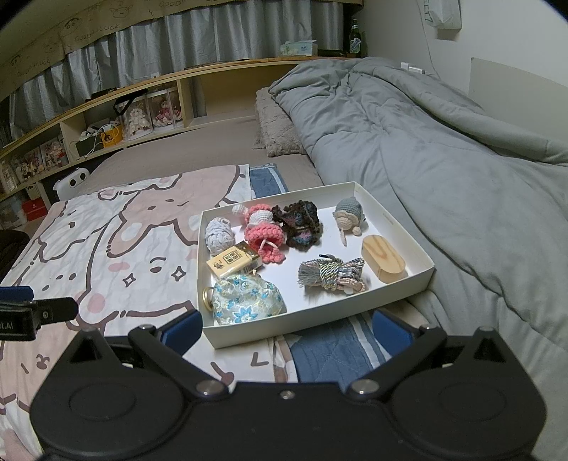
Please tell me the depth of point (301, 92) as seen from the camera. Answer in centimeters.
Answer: 77.5 cm
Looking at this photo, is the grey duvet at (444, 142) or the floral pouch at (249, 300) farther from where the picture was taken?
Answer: The grey duvet
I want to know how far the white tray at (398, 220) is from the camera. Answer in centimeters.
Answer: 42.3 cm
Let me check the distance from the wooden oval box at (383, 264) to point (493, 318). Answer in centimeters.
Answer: 17.9 cm
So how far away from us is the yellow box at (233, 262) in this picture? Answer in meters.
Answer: 0.392 m
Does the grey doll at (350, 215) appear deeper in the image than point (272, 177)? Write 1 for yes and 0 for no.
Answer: 0
